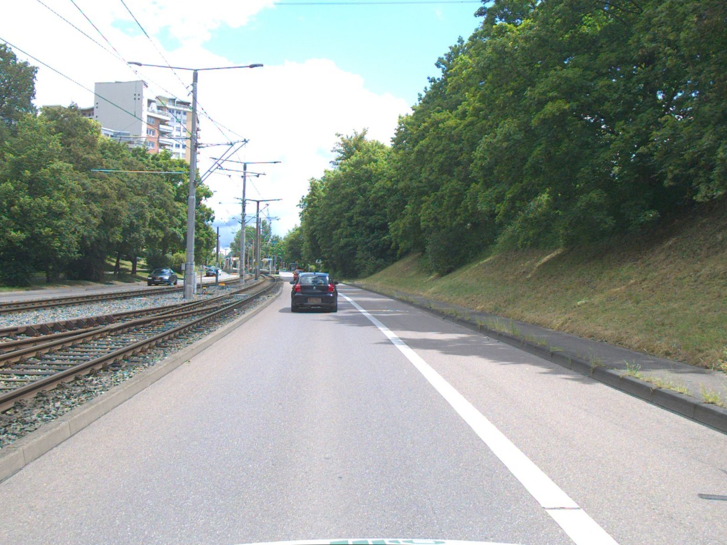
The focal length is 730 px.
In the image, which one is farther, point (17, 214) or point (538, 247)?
point (17, 214)

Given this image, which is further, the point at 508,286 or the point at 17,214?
the point at 17,214

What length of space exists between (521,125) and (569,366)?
1486 cm

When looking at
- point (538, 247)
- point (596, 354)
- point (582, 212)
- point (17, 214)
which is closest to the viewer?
point (596, 354)

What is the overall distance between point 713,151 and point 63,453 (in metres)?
16.1

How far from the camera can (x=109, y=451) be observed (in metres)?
6.14

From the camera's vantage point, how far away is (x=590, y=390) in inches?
384

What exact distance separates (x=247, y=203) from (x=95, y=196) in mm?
17159

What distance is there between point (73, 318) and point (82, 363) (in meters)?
10.3

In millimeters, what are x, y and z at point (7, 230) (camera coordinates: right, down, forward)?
(-19942, -2264, 40766)

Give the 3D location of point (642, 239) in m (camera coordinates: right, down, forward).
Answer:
(9.04, -1.03, 23.93)

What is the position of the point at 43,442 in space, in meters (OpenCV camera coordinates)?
(-2.59, 1.31, 5.91)

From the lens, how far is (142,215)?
59849 millimetres

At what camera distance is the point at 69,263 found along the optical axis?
4912cm

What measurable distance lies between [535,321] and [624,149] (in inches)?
210

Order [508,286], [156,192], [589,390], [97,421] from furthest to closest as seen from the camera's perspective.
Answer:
[156,192]
[508,286]
[589,390]
[97,421]

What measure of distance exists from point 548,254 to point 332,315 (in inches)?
446

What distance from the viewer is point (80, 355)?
13145 millimetres

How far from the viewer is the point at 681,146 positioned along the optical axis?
18498 millimetres

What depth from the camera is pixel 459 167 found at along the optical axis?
147 feet

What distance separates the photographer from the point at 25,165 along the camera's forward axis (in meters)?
44.0

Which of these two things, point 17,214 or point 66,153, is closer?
point 17,214

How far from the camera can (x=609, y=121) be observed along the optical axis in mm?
24899
